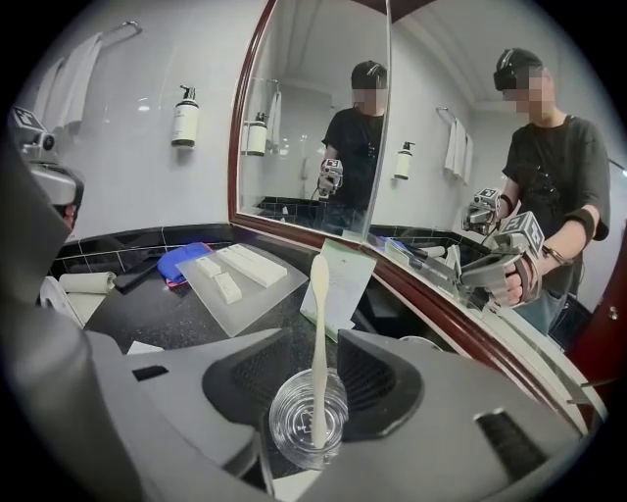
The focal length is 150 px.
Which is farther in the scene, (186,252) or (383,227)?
(383,227)

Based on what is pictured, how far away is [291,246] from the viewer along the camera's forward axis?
339 mm

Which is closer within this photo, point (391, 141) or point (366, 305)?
point (366, 305)

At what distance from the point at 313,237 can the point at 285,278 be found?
0.336 ft

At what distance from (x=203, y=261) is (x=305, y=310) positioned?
0.826ft

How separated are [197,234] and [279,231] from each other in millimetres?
287

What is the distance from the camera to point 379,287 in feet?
0.731

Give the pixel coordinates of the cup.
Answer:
(308,431)

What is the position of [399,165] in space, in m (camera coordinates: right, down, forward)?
(0.352, -0.375, 0.514)

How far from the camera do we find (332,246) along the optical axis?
0.234 metres

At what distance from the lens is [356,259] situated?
20.7cm

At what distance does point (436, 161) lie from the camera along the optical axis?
0.626 metres

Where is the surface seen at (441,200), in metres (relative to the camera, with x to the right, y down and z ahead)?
(0.874, -0.375, 0.805)

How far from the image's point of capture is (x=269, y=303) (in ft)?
0.783

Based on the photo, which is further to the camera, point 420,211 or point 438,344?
point 420,211

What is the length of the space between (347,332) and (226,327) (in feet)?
0.579

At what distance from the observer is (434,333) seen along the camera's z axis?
0.136m

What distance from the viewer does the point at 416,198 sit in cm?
68.8
